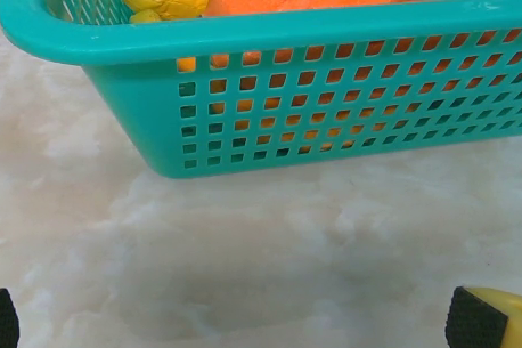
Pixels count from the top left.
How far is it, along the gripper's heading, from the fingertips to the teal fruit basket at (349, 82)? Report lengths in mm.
90 mm

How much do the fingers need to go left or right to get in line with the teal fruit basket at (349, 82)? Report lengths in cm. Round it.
right 4 cm

